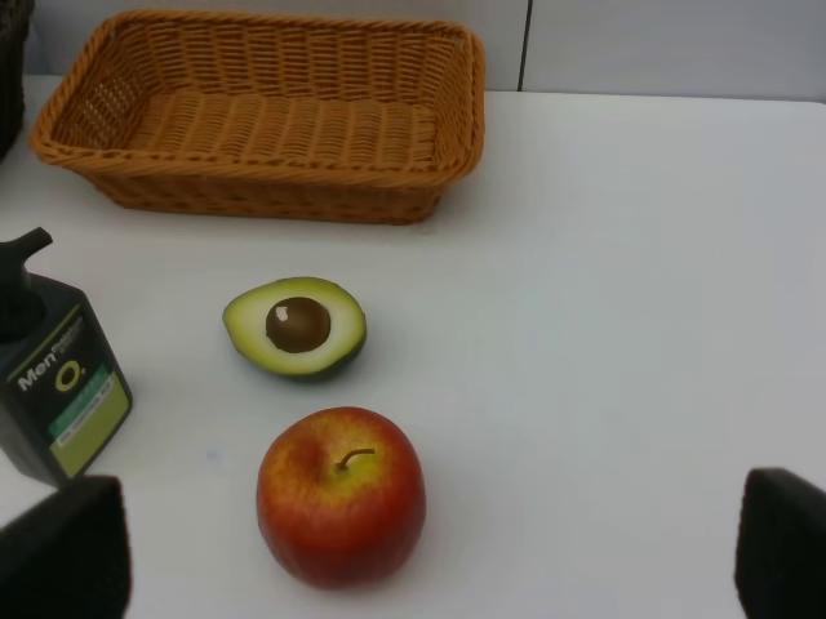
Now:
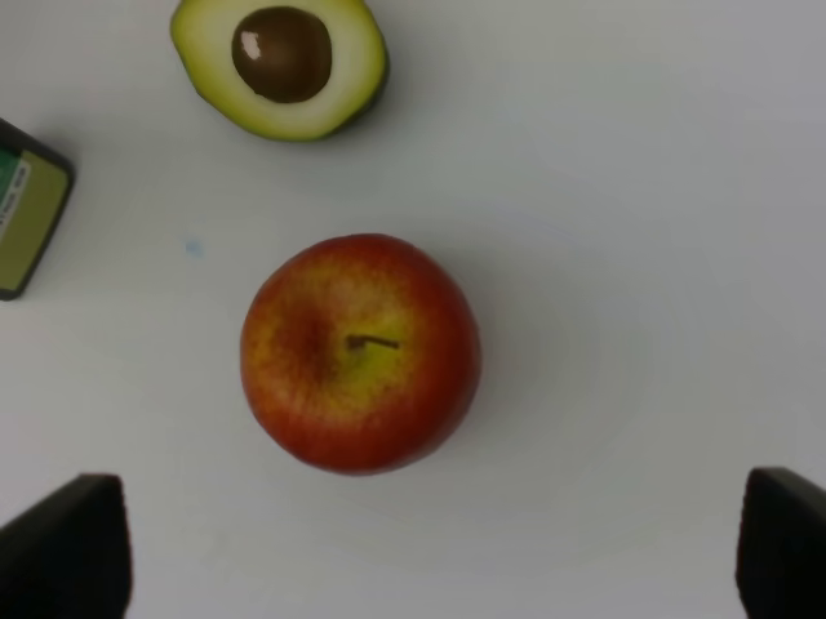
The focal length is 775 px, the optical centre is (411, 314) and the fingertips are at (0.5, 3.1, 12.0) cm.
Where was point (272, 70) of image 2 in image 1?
[292, 331]
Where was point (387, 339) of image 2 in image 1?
[367, 449]
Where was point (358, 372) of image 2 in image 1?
[343, 479]
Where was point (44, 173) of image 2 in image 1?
[118, 393]
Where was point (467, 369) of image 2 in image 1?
[418, 493]
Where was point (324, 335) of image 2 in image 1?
[321, 459]
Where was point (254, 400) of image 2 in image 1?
[267, 499]
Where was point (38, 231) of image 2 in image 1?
[101, 435]
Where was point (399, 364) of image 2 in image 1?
[372, 471]
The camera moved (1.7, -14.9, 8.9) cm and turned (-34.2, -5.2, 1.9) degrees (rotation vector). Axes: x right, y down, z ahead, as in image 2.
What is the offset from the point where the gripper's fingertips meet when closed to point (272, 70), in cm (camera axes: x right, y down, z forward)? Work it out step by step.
Match in image 1: (292, 331)
Lens distortion: small
Without the rotation = (292, 331) rotated by (34.2, 5.2, -1.9) degrees = (342, -182)
Disparity in y = -182 − 70 = -252 px
Pixels from centre = -182 − 314 = -496 px
Depth = (focal length × move down − pixels from centre × move ahead) ÷ disparity = (775 × (-14.9) − (-496) × 8.9) ÷ (-252) = (-11547.5 − (-4414.4)) ÷ (-252) = -7133.1 ÷ (-252) = 28.3 cm
Right of the camera = (x − centre x) × depth ÷ focal length = (272 − 411) × 28.3 ÷ 775 = -5.1 cm
Down from the camera = (y − centre y) × depth ÷ focal length = (70 − 314) × 28.3 ÷ 775 = -8.9 cm
Offset = (right, down, depth) − fingertips = (-5.1, -8.9, 28.3) − (0.5, 3.1, 12.0) = (-5.6, -12.0, 16.3) cm
Between the fingers? no
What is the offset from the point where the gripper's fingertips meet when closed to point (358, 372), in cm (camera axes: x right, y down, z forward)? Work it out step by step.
Match in image 1: (343, 479)
Lens distortion: small
Without the rotation = (343, 479) rotated by (34.2, 5.2, -1.9) degrees = (412, -1)
Disparity in y = -1 − 372 = -373 px
Pixels from centre = -1 − 314 = -315 px
Depth = (focal length × move down − pixels from centre × move ahead) ÷ disparity = (775 × (-14.9) − (-315) × 8.9) ÷ (-373) = (-11547.5 − (-2803.5)) ÷ (-373) = -8744 ÷ (-373) = 23.4 cm
Right of the camera = (x − centre x) × depth ÷ focal length = (358 − 411) × 23.4 ÷ 775 = -1.6 cm
Down from the camera = (y − centre y) × depth ÷ focal length = (372 − 314) × 23.4 ÷ 775 = 1.8 cm
Offset = (right, down, depth) − fingertips = (-1.6, 1.8, 23.4) − (0.5, 3.1, 12.0) = (-2.1, -1.3, 11.4) cm
Between the fingers? no
